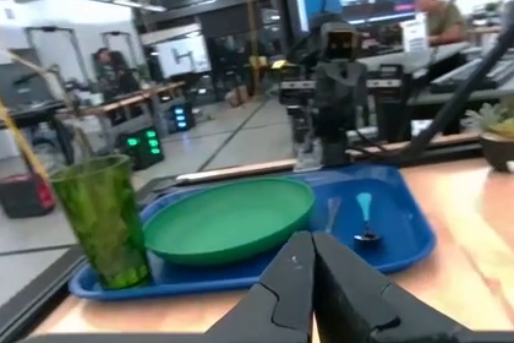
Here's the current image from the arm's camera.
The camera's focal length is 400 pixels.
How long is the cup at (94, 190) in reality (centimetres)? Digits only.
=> 16
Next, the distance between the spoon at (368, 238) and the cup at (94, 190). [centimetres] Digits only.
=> 32
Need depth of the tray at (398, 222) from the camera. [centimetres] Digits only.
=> 53
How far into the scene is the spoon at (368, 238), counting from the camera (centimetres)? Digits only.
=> 49
